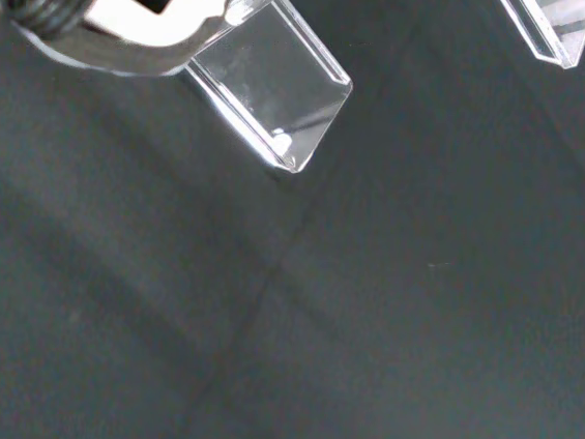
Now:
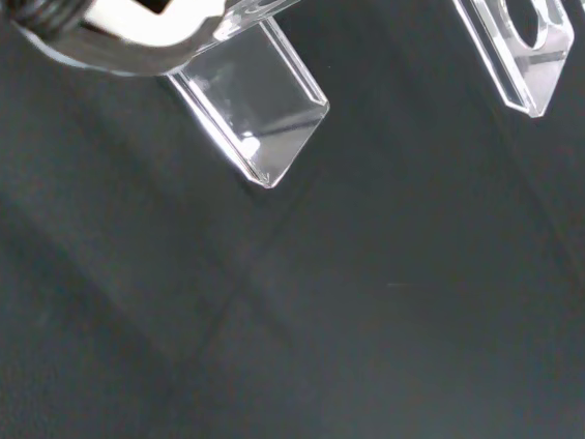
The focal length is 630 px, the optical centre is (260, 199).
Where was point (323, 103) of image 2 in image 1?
[346, 82]
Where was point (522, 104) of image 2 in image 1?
[553, 55]
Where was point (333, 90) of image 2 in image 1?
[357, 68]
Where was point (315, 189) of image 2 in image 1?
[344, 172]
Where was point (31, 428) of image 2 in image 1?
[68, 428]
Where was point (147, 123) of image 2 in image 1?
[165, 114]
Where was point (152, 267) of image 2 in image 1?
[181, 260]
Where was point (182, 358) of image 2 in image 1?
[218, 351]
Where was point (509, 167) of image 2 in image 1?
[549, 137]
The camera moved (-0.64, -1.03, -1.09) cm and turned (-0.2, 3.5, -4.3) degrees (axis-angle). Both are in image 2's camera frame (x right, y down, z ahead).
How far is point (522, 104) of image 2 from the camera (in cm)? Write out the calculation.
Match in image 1: (553, 55)
Lens distortion: small
With the camera's turn undone = (553, 55) rotated by (0.2, -3.5, 4.3) degrees = (517, 77)
Disparity in y = 77 − 104 = -27 px
Pixels from centre = 77 − 199 = -122 px
Depth = (focal length × move down − pixels from centre × move ahead) / disparity = (630 × (-1.03) − (-122) × (-1.09)) / (-27) = (-648.9 − 132.98) / (-27) = -781.88 / (-27) = 29.0 cm
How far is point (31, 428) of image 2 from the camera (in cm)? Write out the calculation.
Match in image 1: (68, 428)
Lens distortion: small
With the camera's turn undone = (68, 428) rotated by (0.2, -3.5, 4.3) degrees = (8, 414)
Disparity in x = 8 − 31 = -23 px
Pixels from centre = 8 − 260 = -252 px
Depth = (focal length × move right − pixels from centre × move ahead) / disparity = (630 × (-0.64) − (-252) × (-1.09)) / (-23) = (-403.2 − 274.68) / (-23) = -677.88 / (-23) = 29.5 cm
